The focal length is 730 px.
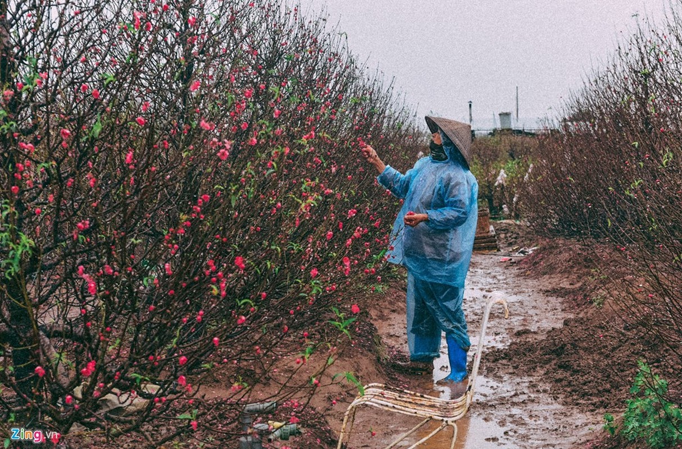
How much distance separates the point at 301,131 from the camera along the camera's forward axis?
6.87 metres

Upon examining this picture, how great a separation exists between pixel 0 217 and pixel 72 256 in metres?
0.39

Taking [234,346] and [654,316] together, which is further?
[654,316]

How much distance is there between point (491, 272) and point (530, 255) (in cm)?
136

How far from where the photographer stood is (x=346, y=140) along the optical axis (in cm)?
837

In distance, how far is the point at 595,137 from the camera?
1266cm

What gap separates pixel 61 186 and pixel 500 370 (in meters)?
5.10

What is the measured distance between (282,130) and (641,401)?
10.3 ft

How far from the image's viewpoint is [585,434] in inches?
203

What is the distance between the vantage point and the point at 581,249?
12625 millimetres

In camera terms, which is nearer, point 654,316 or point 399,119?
point 654,316

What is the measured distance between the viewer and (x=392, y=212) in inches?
440

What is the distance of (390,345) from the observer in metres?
8.12

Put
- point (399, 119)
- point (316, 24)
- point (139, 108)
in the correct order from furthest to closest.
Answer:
point (399, 119) > point (316, 24) > point (139, 108)

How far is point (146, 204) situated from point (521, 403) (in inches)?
154

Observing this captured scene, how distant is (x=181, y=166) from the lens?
3.46 meters

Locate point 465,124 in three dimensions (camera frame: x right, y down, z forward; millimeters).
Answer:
(1078, -864, 6301)

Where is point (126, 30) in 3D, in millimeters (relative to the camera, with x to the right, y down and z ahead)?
(-1032, -935, 3494)

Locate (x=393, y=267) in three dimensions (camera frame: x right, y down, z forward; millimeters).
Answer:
(784, 649, 10852)

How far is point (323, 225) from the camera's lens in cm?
450

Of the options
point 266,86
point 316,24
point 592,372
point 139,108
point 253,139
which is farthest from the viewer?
point 316,24

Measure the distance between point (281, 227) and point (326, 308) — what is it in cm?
143
